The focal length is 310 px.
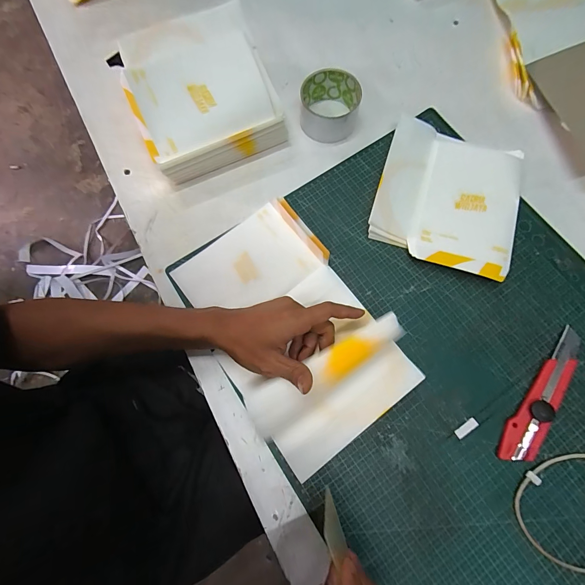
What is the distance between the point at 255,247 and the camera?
406 millimetres

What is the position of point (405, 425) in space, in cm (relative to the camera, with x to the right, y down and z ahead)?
(12.5, 14.8, 34.7)

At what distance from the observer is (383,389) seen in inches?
13.68

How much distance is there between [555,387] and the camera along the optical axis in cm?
34.7

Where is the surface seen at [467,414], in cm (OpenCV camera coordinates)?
(19.7, 13.8, 35.1)

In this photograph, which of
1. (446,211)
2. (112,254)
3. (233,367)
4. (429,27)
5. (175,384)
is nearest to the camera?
(233,367)

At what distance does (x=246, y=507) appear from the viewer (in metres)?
0.423

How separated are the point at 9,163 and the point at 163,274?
157.0 cm

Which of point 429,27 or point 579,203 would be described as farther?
point 429,27

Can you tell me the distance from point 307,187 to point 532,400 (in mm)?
371

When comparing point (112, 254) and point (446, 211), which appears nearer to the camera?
point (446, 211)

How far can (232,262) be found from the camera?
404 mm

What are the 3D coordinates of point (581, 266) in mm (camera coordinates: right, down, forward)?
(365, -33, 394)

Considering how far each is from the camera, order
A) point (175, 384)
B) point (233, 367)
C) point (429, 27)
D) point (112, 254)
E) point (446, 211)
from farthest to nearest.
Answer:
point (112, 254), point (429, 27), point (175, 384), point (446, 211), point (233, 367)

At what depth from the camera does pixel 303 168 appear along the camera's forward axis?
1.445 ft

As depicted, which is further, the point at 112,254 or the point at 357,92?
the point at 112,254

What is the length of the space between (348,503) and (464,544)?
122 mm

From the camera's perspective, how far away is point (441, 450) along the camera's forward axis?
341mm

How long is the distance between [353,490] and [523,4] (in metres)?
0.769

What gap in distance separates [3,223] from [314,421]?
1.591 m

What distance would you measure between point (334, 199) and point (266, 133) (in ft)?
0.412

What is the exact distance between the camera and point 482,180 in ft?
1.366

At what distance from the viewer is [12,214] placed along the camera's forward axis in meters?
1.289
